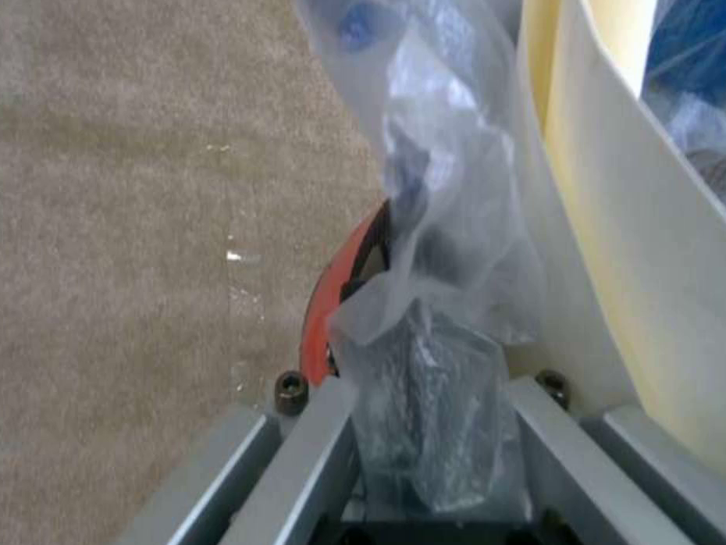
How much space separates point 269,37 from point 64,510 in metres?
0.58

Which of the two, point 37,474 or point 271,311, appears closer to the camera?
point 37,474

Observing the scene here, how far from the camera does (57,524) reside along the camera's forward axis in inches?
13.35

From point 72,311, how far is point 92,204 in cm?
10.5

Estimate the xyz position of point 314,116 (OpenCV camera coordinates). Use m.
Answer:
(-0.082, -0.197, 0.644)

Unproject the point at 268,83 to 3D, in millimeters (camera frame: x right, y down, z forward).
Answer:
(-156, -233, 625)

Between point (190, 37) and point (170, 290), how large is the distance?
32.2 centimetres

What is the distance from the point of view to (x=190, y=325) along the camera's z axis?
0.46 meters

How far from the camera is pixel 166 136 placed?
1.710 ft

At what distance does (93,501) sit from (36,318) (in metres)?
0.15

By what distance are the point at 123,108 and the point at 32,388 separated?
290mm

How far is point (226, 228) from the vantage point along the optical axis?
1.689 feet

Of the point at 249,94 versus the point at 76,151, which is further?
the point at 249,94

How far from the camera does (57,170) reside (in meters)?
0.45

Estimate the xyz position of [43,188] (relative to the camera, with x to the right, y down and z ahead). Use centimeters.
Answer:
(-37.2, -7.3, 43.6)

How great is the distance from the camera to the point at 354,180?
634mm

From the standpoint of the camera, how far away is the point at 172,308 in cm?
45.4

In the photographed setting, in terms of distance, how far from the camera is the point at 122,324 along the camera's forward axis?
425 millimetres

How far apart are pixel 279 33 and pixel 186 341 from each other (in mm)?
446

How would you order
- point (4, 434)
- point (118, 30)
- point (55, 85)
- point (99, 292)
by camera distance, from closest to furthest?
point (4, 434)
point (99, 292)
point (55, 85)
point (118, 30)

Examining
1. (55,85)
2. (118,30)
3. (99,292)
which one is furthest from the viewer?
(118,30)

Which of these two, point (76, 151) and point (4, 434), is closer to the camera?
point (4, 434)

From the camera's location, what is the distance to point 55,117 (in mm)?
468
